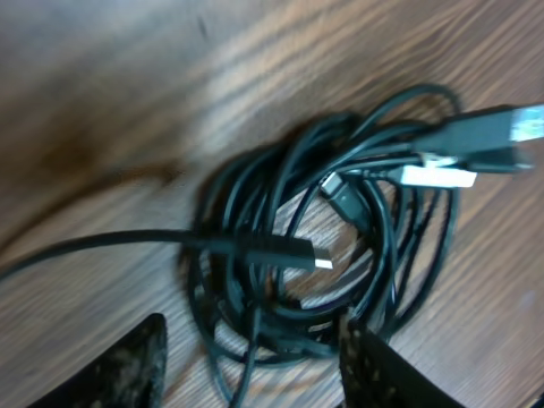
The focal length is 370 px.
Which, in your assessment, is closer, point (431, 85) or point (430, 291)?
point (431, 85)

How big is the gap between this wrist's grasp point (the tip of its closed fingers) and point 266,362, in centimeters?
8.6

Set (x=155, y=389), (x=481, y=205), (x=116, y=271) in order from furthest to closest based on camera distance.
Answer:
(x=481, y=205) → (x=116, y=271) → (x=155, y=389)

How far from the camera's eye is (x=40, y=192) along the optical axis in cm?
11.7

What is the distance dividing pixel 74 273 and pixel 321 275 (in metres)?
0.103

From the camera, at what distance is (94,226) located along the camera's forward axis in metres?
0.127

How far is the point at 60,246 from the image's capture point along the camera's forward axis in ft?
0.407

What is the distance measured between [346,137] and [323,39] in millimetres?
38

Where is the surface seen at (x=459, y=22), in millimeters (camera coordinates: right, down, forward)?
(78, -76, 155)

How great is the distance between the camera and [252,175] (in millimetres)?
140

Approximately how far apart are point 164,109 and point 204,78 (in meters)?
0.017

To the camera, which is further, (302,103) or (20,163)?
(302,103)

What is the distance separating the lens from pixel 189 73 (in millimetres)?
122

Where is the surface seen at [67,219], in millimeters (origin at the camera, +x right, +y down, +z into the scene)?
(-70, 5, 123)

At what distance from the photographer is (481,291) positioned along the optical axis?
0.220 metres

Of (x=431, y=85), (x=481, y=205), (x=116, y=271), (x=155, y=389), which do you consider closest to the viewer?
(x=155, y=389)

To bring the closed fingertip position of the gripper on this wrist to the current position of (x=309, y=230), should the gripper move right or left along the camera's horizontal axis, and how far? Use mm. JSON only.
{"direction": "right", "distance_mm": 21}

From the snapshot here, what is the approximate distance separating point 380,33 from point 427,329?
0.531ft

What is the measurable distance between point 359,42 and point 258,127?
51 mm

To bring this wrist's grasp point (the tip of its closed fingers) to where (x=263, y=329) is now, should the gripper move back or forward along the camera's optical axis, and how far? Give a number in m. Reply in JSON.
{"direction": "forward", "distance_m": 0.059}

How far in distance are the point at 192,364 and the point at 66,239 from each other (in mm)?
78

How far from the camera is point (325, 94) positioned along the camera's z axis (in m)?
0.143

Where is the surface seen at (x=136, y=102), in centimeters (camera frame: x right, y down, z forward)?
(-4.5, -3.3, 11.9)

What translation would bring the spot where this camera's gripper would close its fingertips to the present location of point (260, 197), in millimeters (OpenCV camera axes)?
(0, -36, 46)

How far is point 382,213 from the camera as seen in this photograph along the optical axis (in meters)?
0.161

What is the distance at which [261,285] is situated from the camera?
0.480 ft

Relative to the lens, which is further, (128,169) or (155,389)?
(128,169)
